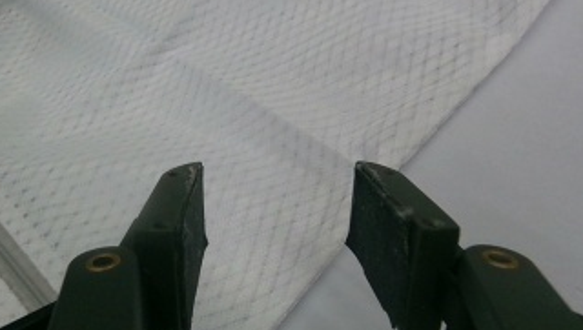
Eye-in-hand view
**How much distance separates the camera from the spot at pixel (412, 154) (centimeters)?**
16.9 cm.

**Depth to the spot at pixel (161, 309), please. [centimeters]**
6.9 cm.

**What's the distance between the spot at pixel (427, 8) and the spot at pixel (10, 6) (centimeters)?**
26.9 cm.

